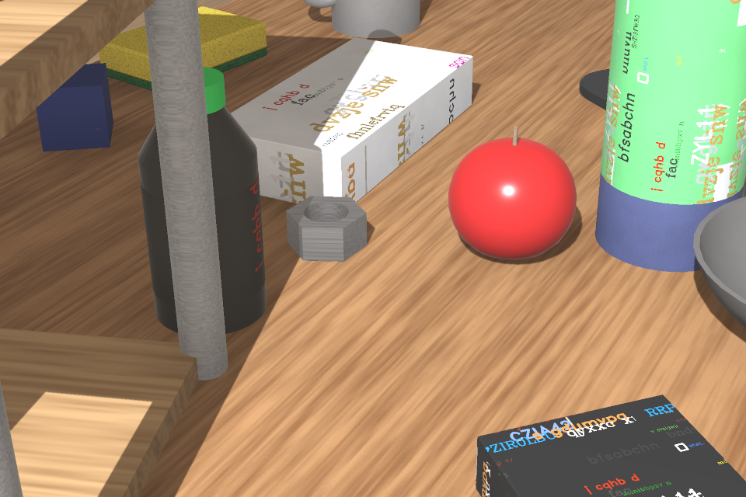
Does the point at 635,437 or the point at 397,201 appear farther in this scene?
the point at 397,201

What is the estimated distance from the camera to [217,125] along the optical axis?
21.21 inches

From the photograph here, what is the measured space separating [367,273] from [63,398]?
184mm

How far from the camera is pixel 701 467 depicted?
44.0cm

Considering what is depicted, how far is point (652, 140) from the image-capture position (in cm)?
59.5

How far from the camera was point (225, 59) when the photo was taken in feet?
2.951

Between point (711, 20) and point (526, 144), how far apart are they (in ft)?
0.371

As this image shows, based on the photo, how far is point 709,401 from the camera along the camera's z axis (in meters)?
0.522

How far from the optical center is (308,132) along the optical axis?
0.701m

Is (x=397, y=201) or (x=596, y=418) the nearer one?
(x=596, y=418)

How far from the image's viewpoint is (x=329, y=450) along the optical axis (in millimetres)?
495

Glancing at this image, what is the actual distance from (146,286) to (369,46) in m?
0.299

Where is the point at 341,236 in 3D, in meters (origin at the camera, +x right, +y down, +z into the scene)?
(-0.017, -0.006, 0.630)

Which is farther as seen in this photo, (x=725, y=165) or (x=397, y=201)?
(x=397, y=201)

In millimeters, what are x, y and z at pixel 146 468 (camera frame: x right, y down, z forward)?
(-92, 89, 477)

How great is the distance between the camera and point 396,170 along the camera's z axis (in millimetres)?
741

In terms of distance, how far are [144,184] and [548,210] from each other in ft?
0.669
